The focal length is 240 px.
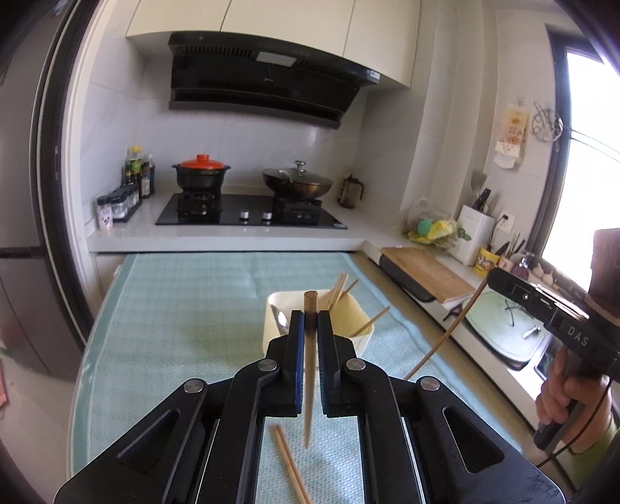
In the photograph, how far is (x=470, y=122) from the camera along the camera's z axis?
2.487 ft

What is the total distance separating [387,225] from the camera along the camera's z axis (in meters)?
1.102

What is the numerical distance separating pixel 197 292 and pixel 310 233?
464 mm

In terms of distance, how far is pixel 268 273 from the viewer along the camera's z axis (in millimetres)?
681

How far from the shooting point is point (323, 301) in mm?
441

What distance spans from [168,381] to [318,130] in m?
1.288

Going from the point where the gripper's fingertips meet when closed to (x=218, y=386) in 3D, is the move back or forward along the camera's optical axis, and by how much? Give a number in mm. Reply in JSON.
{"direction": "back", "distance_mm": 60}

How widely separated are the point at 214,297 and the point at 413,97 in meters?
1.138

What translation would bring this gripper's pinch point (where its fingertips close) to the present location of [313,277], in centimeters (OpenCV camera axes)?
(1.7, 2.6, 57.9)

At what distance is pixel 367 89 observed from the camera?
3.580ft

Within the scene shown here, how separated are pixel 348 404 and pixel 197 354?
0.410 meters

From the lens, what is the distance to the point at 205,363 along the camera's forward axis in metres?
0.373

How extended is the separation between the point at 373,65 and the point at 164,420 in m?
1.156

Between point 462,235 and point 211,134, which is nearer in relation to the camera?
point 462,235

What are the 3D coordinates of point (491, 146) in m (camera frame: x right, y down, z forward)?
(0.876, -0.527, 0.800)

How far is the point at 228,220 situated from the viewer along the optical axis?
0.821 m

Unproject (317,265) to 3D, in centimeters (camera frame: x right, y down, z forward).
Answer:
(3.0, 2.9, 77.3)

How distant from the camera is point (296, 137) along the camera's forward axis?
45.97 inches

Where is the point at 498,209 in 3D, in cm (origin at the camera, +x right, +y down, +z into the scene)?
(87.0, -21.8, 82.6)

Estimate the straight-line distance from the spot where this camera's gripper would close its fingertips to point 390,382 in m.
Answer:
0.068

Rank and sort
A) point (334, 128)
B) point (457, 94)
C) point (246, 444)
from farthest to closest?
point (334, 128), point (457, 94), point (246, 444)

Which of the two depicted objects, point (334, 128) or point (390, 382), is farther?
point (334, 128)

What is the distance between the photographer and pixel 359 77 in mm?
789

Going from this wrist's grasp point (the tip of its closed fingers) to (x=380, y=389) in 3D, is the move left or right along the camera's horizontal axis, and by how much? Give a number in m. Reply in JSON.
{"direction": "right", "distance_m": 0.023}

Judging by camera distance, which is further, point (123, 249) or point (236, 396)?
point (123, 249)

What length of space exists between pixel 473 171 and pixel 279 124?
981 mm

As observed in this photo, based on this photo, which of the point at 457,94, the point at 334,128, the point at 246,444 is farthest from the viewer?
the point at 334,128
